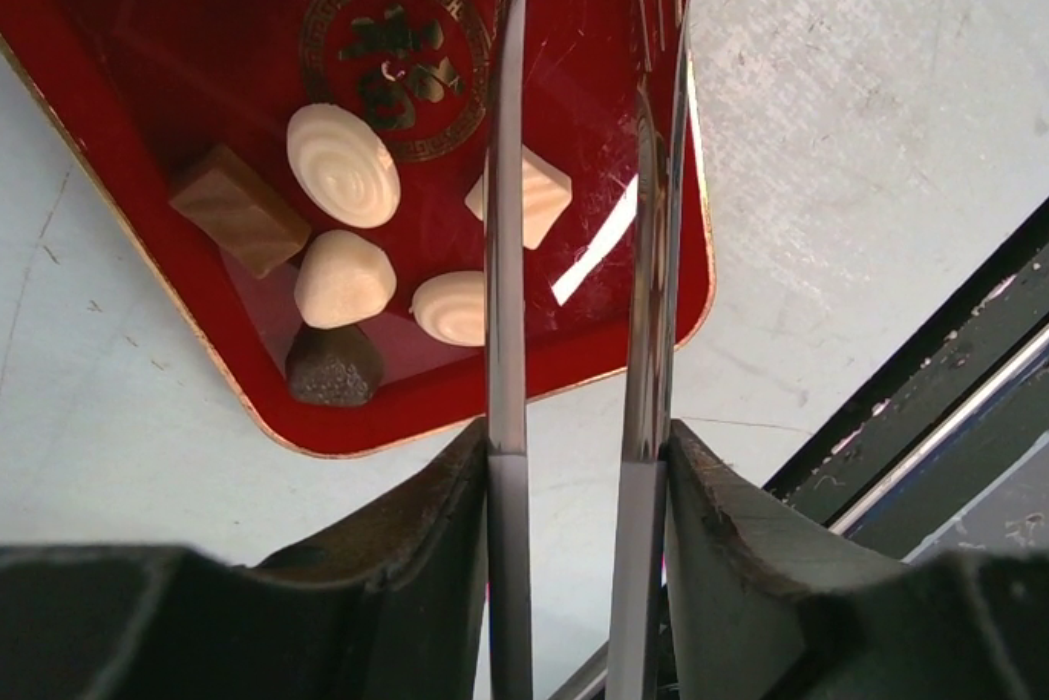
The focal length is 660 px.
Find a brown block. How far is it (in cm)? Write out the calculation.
Pixel: (221, 195)
Edges: (215, 241), (266, 183)
Span in pixels = √((266 - 215)² + (241 - 183)²) = 77 px
True span ≈ 2.2 cm
Distance from the camera = focal length × true span / span in pixels = 660 × 2.2 / 77 = 18.9 cm
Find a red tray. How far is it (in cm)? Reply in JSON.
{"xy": [167, 72], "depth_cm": 17.8}
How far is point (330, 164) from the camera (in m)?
0.19
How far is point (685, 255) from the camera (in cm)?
24.1
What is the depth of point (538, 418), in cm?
28.1
